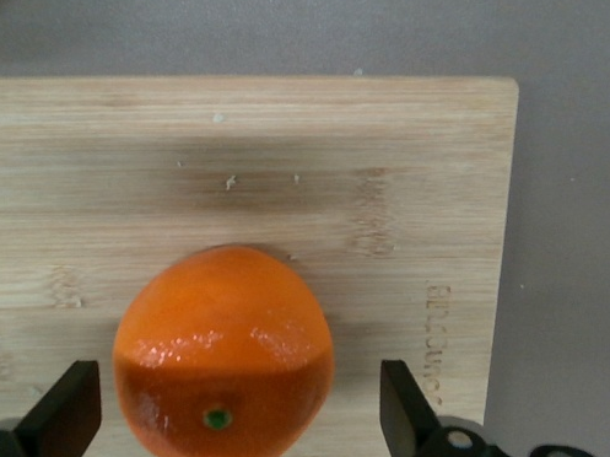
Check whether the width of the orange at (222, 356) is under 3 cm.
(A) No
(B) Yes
A
